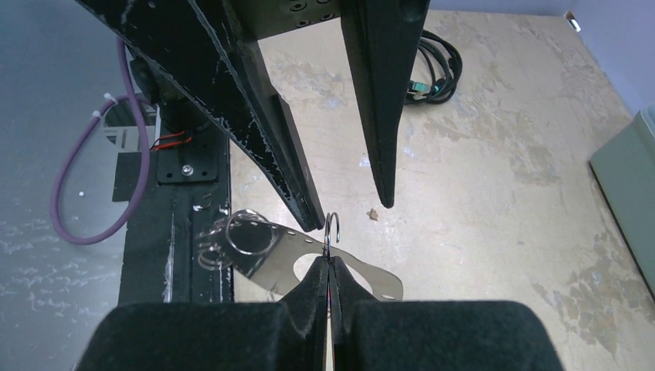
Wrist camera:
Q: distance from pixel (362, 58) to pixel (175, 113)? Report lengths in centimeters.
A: 37.4 centimeters.
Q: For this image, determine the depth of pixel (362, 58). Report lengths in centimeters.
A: 8.8 centimeters.
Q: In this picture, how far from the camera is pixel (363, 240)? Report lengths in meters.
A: 0.412 meters.
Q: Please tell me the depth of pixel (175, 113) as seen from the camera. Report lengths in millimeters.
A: 400 millimeters.
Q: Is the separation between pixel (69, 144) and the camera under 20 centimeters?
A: No.
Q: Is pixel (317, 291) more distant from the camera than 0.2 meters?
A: No.
